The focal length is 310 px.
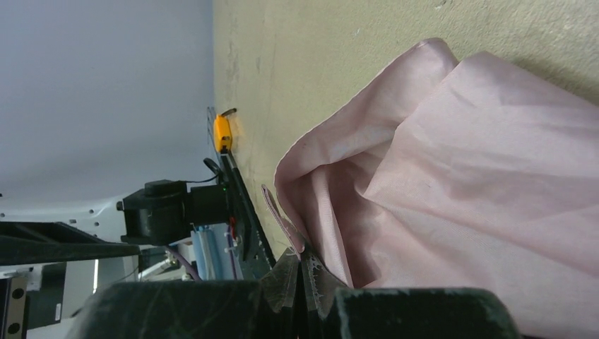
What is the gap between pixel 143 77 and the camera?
0.617 meters

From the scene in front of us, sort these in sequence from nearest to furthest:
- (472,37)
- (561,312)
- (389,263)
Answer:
(561,312) → (472,37) → (389,263)

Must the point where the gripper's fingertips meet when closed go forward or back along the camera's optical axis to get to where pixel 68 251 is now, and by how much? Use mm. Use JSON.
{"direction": "forward", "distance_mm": 20}

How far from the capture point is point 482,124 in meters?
0.087

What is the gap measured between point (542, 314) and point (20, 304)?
26.9cm

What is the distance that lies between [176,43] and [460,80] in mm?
640

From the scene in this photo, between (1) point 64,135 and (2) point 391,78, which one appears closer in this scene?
(2) point 391,78

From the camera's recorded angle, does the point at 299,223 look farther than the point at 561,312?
Yes

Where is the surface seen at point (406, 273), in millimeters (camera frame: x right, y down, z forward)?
(42, 41, 126)

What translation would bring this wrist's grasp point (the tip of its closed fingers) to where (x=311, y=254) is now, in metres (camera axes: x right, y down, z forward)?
(0.005, -0.003, -0.021)

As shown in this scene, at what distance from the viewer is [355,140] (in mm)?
131

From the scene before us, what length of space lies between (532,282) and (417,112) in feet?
0.196

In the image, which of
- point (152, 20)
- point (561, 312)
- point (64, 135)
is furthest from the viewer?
point (64, 135)

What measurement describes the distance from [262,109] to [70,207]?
0.318m

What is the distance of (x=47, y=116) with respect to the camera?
0.588 m

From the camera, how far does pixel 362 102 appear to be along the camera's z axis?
0.119m

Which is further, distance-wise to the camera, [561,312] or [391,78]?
[391,78]

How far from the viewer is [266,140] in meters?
0.321

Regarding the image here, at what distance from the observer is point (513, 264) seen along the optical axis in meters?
0.085

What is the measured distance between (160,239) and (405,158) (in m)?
0.396

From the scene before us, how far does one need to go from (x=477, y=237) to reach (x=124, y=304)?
97 millimetres

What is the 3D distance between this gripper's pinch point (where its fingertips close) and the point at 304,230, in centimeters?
0.9

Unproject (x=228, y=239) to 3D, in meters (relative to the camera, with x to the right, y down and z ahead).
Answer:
(-0.141, 0.122, 0.565)

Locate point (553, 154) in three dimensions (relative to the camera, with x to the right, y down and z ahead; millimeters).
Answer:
(61, -5, 74)

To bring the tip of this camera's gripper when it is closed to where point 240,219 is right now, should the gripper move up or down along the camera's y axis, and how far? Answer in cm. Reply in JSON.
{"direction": "down", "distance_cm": 3.0}

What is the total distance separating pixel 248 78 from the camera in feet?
1.215

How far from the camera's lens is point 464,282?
99mm
